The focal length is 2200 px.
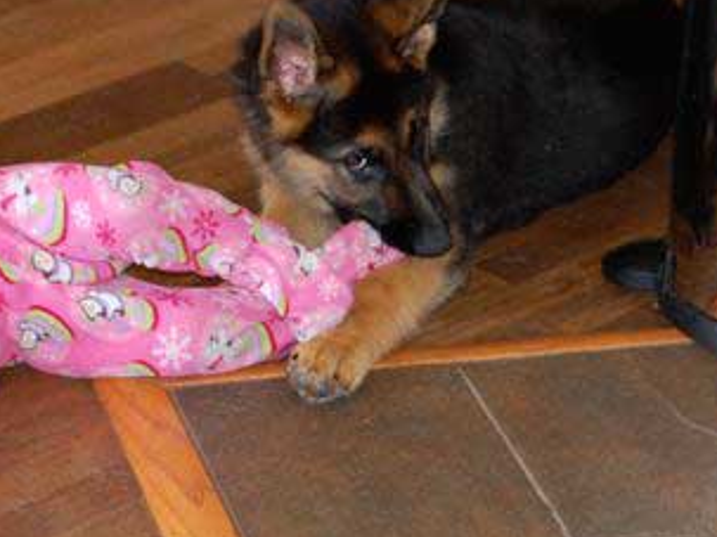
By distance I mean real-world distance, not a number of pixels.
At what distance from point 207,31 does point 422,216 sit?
39.3 inches

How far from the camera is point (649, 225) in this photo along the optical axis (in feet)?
10.9

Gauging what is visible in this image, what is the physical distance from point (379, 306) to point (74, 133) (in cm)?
77

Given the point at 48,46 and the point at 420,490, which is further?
the point at 48,46

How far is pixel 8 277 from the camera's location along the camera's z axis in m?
2.82

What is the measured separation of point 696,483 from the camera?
271 cm

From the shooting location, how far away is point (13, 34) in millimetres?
3825

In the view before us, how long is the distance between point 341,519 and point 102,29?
1.47 meters

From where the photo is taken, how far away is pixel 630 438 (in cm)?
279

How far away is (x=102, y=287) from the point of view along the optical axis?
2877 mm

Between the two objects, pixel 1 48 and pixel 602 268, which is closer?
pixel 602 268

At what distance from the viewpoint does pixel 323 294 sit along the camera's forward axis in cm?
298

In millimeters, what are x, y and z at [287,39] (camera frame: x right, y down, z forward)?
(-93, -303, 2898)

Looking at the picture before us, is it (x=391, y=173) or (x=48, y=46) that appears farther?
(x=48, y=46)

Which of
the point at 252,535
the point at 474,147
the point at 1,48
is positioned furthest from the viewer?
the point at 1,48

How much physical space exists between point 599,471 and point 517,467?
101 mm

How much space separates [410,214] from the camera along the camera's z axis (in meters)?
2.97

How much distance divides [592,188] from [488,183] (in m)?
0.25

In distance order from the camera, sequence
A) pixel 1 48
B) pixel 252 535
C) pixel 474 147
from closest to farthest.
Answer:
pixel 252 535, pixel 474 147, pixel 1 48

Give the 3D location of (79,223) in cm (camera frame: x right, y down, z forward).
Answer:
(-37, -6, 291)

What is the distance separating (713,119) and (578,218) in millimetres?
472

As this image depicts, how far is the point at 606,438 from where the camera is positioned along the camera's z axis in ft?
9.15

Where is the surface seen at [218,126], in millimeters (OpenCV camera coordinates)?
(-223, -228, 3520)
